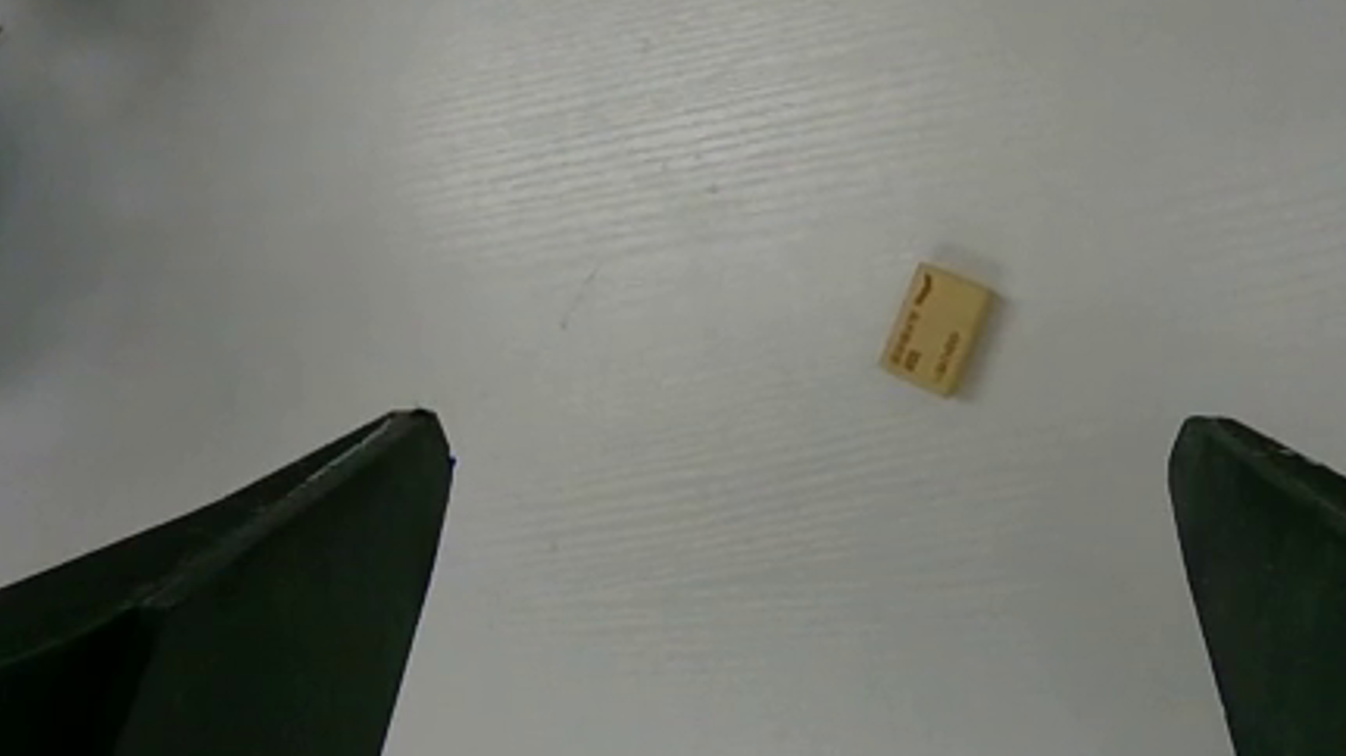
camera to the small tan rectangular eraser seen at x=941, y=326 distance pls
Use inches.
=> Around 13.3 inches.
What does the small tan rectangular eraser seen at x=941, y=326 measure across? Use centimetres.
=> Around 2.3 centimetres.
